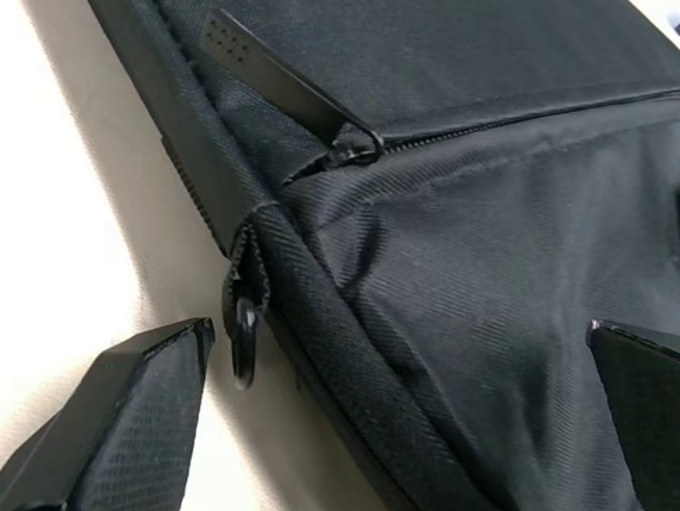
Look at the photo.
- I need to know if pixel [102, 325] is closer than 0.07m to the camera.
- No
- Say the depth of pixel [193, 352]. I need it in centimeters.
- 9cm
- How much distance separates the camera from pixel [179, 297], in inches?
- 4in
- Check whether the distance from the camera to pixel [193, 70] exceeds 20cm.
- No
